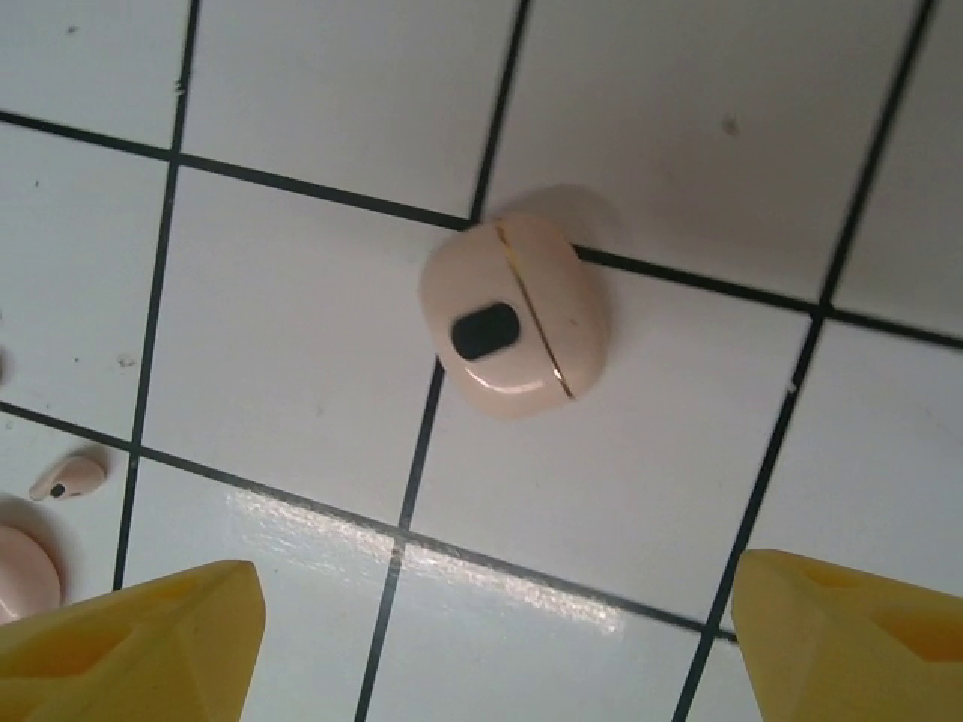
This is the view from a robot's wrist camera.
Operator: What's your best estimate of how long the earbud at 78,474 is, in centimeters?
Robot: 2.7 cm or so.
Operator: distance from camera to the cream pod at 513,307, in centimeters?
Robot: Around 15.3 cm.
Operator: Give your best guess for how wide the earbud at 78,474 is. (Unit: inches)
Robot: 0.5 in, roughly.
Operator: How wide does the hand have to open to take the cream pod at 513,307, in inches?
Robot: Best guess: 1.8 in.
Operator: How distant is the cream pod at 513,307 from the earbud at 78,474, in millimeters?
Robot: About 165 mm, straight-line.
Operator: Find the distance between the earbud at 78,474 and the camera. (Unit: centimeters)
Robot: Roughly 20.4 cm from the viewpoint.
